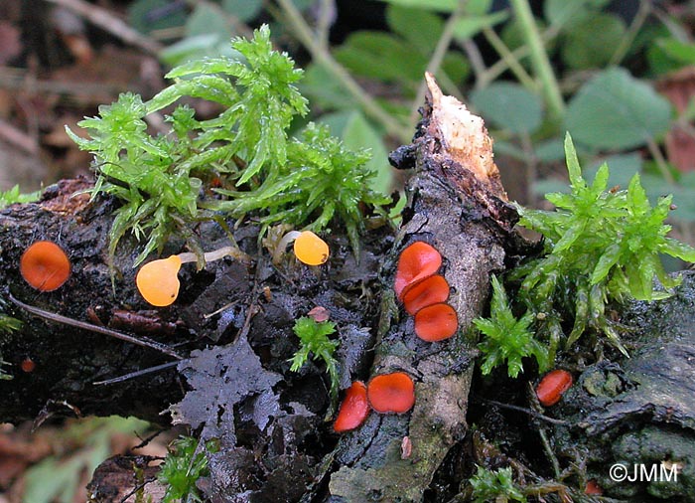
Any idea how wide the green leaf at (x=617, y=111) is? Use cm. Round it. Digits only.

2

Find the depth of the thin twig at (x=95, y=329). Use cm. Round it. Digits only.

12

In this picture, how far from the camera is the green leaf at (x=617, y=111)? Use cm. Round it. Digits only.

23

